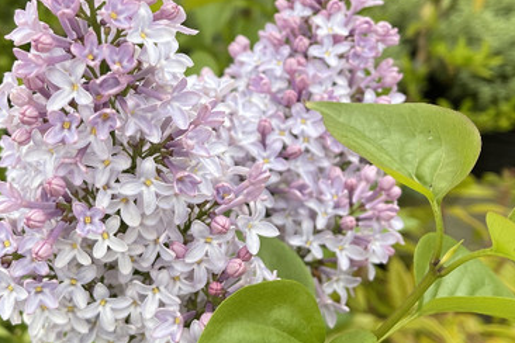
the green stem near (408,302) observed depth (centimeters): 33.9
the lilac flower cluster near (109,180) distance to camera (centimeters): 33.0
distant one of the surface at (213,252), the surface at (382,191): surface at (382,191)
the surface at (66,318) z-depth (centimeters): 34.3
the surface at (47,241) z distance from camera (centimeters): 33.2
